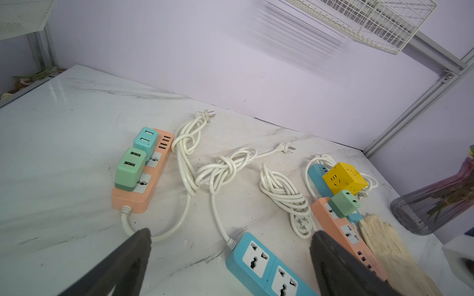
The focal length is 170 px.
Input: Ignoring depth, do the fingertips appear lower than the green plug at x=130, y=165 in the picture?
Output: yes
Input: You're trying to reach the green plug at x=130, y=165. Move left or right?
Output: left
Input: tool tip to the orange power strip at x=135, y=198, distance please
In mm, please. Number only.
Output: 204
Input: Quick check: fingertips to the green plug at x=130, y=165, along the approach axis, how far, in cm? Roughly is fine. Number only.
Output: 13
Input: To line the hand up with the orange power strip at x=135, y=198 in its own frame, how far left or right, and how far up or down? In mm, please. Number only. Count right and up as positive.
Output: (-141, -85)
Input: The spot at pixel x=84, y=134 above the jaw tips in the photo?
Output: yes
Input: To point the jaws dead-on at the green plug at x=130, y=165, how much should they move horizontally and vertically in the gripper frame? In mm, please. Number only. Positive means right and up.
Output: (-137, -35)
